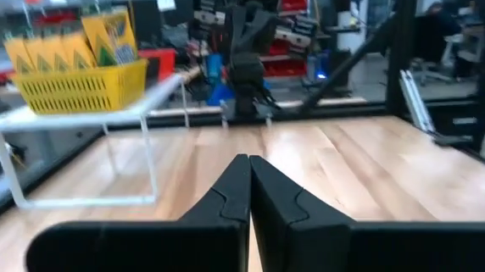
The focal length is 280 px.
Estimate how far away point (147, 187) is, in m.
0.44
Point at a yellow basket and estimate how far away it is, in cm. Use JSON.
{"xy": [102, 89], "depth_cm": 35.1}
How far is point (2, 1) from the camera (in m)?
3.80
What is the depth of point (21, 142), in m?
2.82
